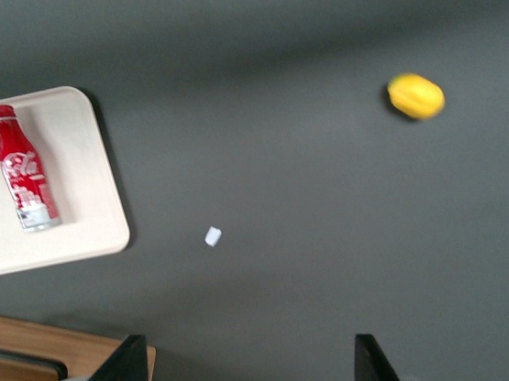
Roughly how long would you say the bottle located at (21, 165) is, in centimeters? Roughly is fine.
~19 cm
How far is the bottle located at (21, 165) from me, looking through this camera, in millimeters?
~526 mm
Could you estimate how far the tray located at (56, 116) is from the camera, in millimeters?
~543 mm
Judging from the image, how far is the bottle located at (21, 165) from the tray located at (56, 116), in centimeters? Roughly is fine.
~9 cm
